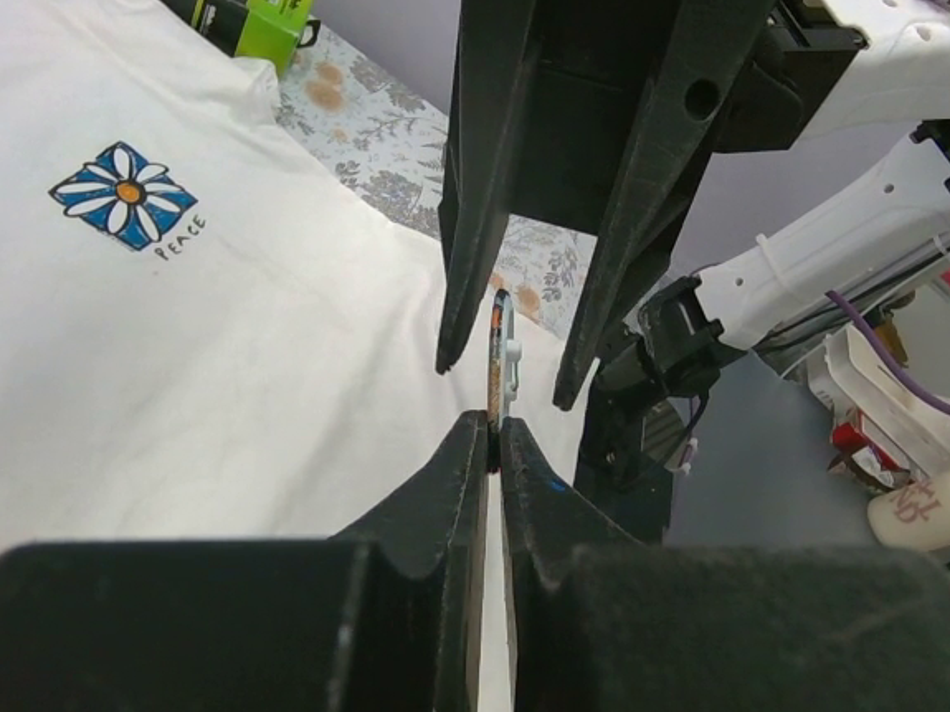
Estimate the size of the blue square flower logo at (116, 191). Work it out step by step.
Physical size ≈ 7.3 cm
Edge pixels: (89, 163), (160, 238)
Size in the image = √((160 - 89)² + (238 - 163)²) = 103 px
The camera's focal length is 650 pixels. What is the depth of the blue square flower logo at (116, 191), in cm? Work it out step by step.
Distance from the camera = focal length × physical size / size in the image = 650 × 7.3 / 103 = 46.1 cm
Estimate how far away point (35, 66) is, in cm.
45.8
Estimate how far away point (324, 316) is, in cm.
49.3
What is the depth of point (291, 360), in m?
0.458
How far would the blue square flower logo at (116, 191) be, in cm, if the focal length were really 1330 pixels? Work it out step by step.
Distance from the camera = focal length × physical size / size in the image = 1330 × 7.3 / 103 = 94.3 cm
